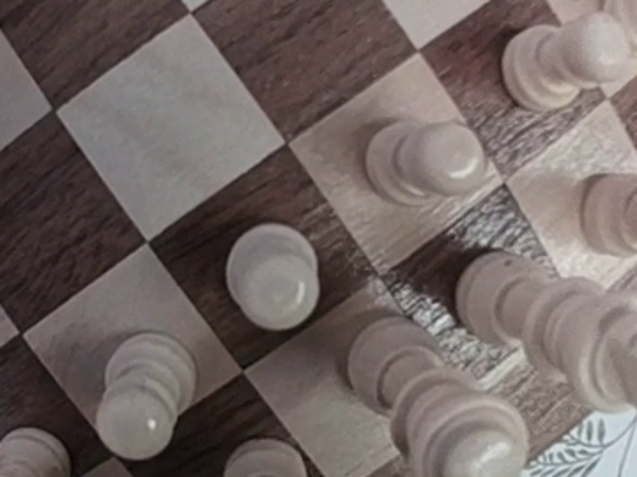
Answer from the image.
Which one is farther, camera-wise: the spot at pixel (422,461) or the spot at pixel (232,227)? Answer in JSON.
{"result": "spot at pixel (232,227)"}
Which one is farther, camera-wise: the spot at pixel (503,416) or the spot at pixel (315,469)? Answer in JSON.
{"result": "spot at pixel (315,469)"}
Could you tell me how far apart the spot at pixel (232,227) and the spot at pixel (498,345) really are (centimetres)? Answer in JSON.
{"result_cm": 5.2}
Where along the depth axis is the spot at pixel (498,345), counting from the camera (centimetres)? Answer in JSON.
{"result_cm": 10.3}
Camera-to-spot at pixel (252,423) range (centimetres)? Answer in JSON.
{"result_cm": 11.0}
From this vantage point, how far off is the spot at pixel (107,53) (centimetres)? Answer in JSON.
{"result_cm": 10.0}
